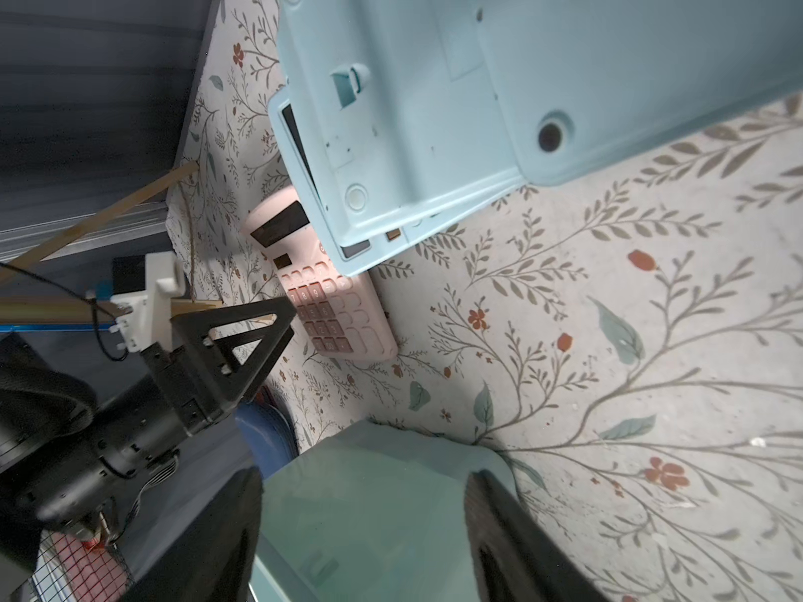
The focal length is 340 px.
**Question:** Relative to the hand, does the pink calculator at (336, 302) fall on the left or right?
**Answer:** left

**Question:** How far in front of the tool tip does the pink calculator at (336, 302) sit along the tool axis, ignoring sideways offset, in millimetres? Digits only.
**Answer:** 179

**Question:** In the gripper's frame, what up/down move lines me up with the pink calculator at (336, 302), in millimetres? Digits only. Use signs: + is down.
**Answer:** 39

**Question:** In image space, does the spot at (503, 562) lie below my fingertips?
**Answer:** yes

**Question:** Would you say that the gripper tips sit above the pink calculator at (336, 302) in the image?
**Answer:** no

